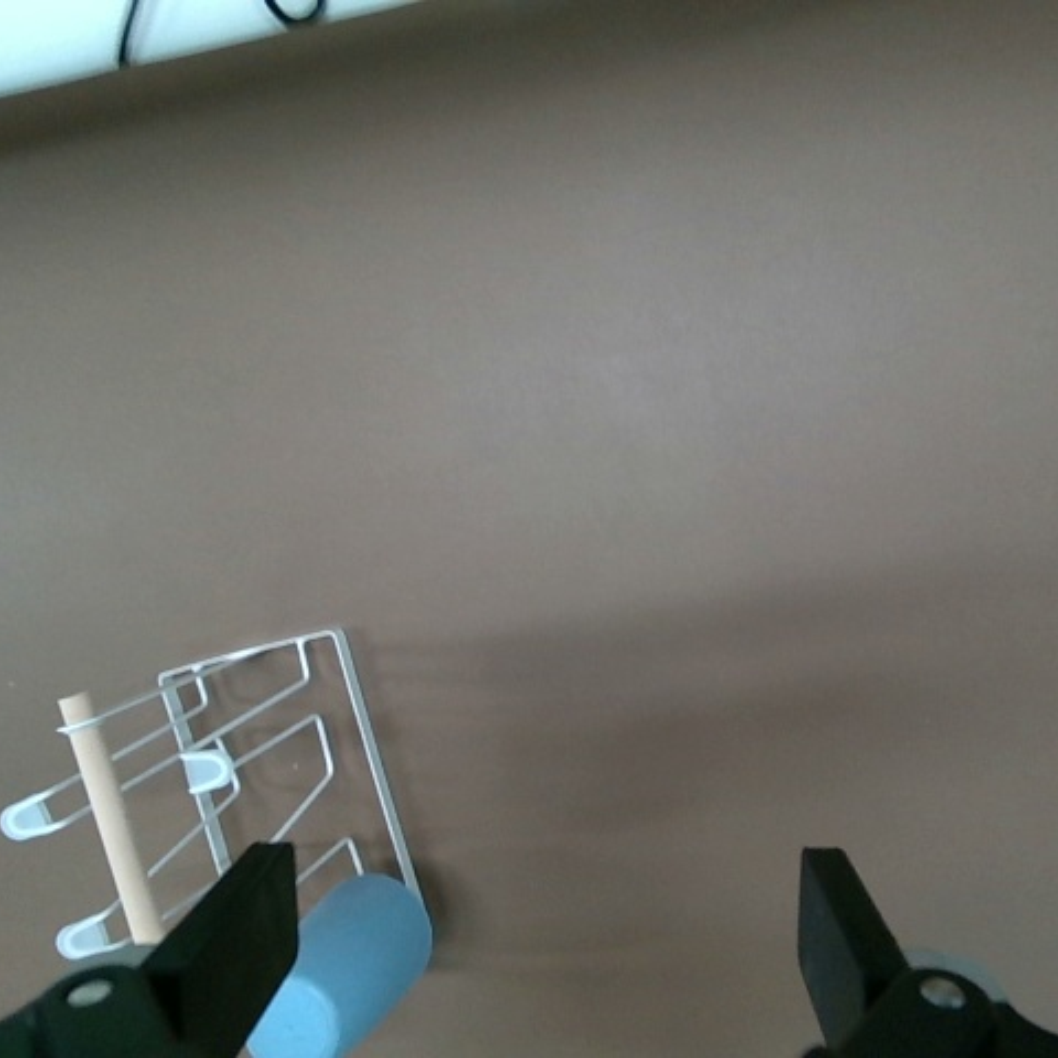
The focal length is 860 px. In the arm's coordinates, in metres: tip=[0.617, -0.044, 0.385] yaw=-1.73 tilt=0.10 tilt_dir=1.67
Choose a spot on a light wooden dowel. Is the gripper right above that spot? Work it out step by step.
Light wooden dowel: at (98, 770)
Spot straight below the gripper: (652, 564)
Error right in the picture ≈ -0.262 m
Error up in the picture ≈ -0.074 m
Picture right, in the arm's axes = (cos(yaw), sin(yaw)) = (cos(-1.73), sin(-1.73)) = (-0.159, -0.987)
Picture up, in the arm's axes = (-sin(yaw), cos(yaw)) = (0.987, -0.159)
Move = error right × picture right + error up × picture up = -0.262 × (-0.159, -0.987) + (-0.074) × (0.987, -0.159) = (-0.031, 0.270) m
Goal = tip + move = (0.617, -0.044) + (-0.031, 0.270) = (0.586, 0.226) m
Length of the move = √((-0.031)² + 0.270²) = 0.272 m
Lined up (within 0.02 m)? 0.272 ≥ 0.02, so no
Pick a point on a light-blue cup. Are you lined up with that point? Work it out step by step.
Light-blue cup: at (366, 937)
Spot straight below the gripper: (652, 564)
Error right in the picture ≈ -0.160 m
Error up in the picture ≈ -0.200 m
Picture right, in the arm's axes = (cos(yaw), sin(yaw)) = (cos(-1.73), sin(-1.73)) = (-0.159, -0.987)
Picture up, in the arm's axes = (-sin(yaw), cos(yaw)) = (0.987, -0.159)
Move = error right × picture right + error up × picture up = -0.160 × (-0.159, -0.987) + (-0.200) × (0.987, -0.159) = (-0.172, 0.190) m
Goal = tip + move = (0.617, -0.044) + (-0.172, 0.190) = (0.445, 0.146) m
Length of the move = √((-0.172)² + 0.190²) = 0.256 m
Lined up (within 0.02 m)? 0.256 ≥ 0.02, so no
